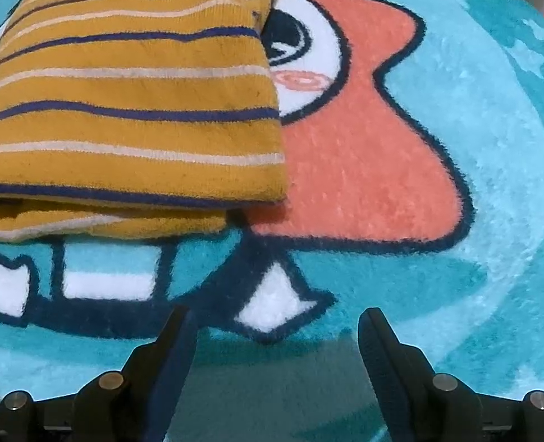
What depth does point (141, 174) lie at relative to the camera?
0.462 ft

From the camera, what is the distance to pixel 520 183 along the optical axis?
19.8 cm

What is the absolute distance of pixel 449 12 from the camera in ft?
0.890

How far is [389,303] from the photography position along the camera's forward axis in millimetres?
164

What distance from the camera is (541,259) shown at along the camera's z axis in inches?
6.97

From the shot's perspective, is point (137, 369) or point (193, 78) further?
point (193, 78)

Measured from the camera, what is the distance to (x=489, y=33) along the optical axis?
0.271 m

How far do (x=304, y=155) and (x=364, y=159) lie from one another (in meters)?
0.036

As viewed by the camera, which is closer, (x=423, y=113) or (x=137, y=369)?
(x=137, y=369)

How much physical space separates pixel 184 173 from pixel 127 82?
5.6 centimetres

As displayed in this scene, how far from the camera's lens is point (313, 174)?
0.190 metres

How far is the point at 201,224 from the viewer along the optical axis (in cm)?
16.0

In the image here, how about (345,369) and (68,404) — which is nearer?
(68,404)

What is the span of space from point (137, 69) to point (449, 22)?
294 millimetres

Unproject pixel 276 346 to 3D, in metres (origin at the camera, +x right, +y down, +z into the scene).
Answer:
(0.002, 0.059, 0.153)

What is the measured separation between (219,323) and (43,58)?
16.7 centimetres

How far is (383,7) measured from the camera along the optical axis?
26.2 cm

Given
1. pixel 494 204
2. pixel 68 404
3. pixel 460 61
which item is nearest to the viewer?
pixel 68 404

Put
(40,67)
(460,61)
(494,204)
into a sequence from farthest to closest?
(460,61) → (494,204) → (40,67)

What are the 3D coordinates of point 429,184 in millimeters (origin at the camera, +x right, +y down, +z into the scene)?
(96, -22, 193)

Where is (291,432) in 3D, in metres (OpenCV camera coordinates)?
(0.009, 0.098, 0.138)

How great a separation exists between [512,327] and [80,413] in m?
0.212
